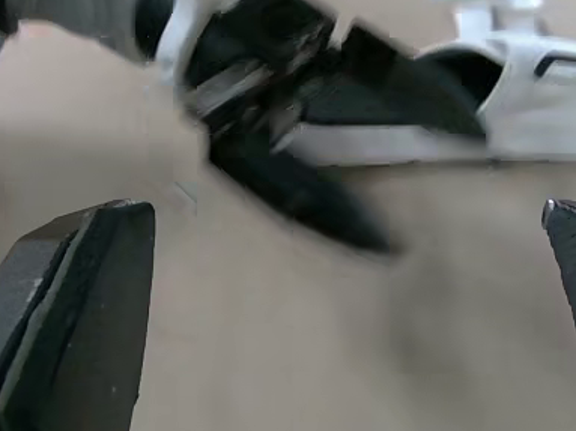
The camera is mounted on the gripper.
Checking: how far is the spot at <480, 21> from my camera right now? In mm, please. Approximately 364 millimeters.
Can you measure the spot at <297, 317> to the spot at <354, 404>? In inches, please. Roughly 1.7 inches in a straight line.
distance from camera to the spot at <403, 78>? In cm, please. About 23.7 centimeters.
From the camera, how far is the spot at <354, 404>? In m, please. The camera is 0.222 meters from the spot at <354, 404>.
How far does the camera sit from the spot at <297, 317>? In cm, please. Looks like 25.1 centimeters.
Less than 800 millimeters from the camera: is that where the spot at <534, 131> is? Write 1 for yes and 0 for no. 1
